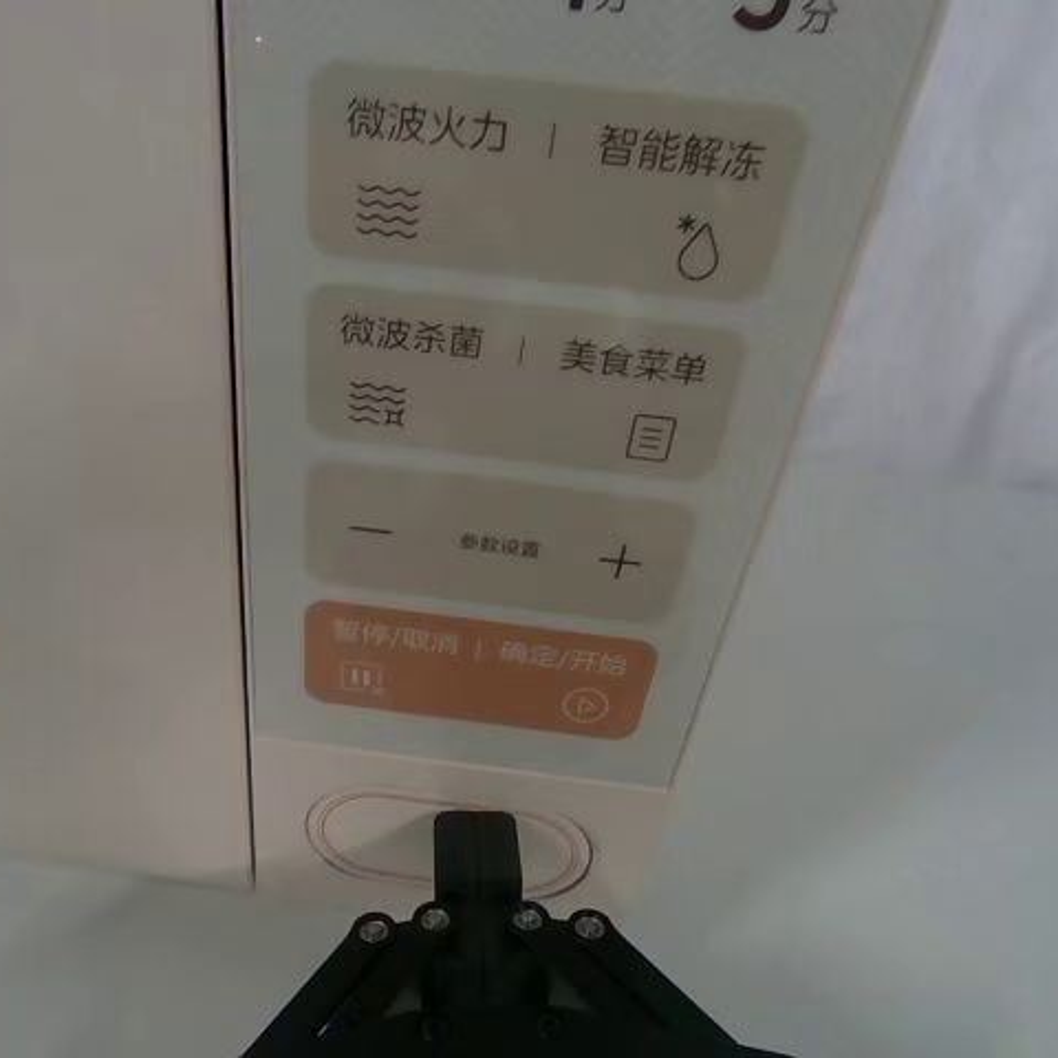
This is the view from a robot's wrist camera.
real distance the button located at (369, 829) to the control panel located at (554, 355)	0.11m
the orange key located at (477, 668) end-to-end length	0.06m
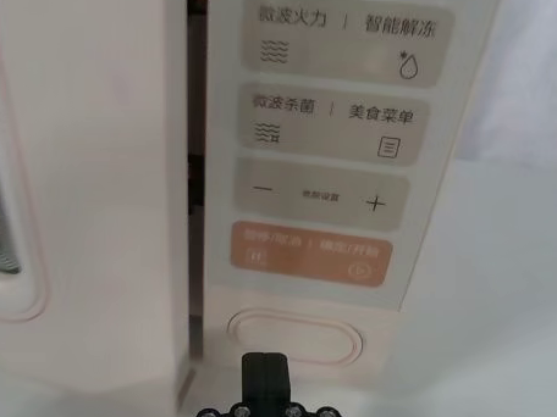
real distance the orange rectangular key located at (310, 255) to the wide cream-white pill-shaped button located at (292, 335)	0.05m
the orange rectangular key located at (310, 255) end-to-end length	0.06m
